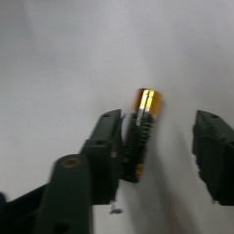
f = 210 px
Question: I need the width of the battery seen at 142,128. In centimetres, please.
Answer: Somewhere near 1.1 cm.

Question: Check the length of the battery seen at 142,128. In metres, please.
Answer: I make the battery seen at 142,128 about 0.050 m.

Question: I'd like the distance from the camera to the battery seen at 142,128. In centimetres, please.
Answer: About 11.1 cm from the camera.

